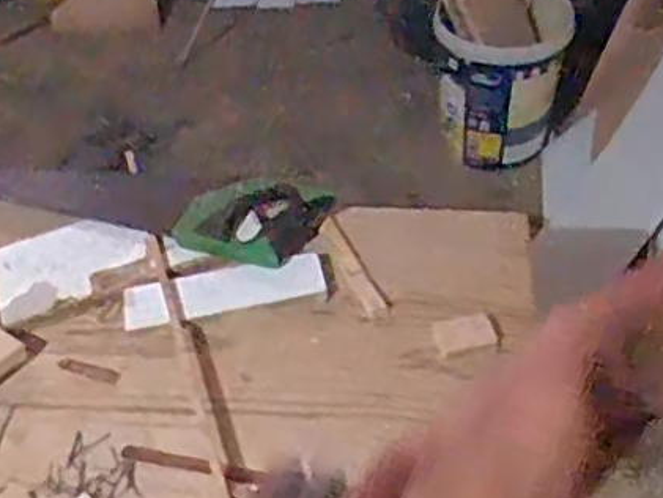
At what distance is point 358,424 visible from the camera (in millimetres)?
811

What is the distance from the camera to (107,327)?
915 mm

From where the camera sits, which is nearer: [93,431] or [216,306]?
[93,431]

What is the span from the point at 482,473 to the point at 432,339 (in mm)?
616

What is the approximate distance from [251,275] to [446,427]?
68.1 centimetres

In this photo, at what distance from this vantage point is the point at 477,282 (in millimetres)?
954

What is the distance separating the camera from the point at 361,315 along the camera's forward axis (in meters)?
0.923

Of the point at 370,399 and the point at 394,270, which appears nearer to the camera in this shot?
the point at 370,399

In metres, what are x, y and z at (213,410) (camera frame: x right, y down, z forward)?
(-0.112, 0.154, 0.838)

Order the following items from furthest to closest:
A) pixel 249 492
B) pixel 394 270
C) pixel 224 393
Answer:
pixel 394 270, pixel 224 393, pixel 249 492

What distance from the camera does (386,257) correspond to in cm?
97.4

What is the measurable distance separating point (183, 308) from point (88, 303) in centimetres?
10.0

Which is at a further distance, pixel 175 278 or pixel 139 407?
pixel 175 278

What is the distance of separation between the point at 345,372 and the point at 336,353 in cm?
2.8

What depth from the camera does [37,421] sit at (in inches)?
33.36

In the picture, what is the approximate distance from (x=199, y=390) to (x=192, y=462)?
0.076 meters

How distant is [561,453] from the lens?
28.8 cm

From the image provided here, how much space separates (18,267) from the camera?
3.132 ft

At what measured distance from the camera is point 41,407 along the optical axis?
33.85 inches

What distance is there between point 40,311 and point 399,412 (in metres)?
0.389

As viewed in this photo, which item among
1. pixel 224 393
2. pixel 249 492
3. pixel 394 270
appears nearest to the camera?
pixel 249 492

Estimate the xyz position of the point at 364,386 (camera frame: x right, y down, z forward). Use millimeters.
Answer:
(32, 133, 846)

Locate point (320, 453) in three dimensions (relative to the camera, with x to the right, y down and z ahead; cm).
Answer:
(-1.0, 18.6, 79.9)
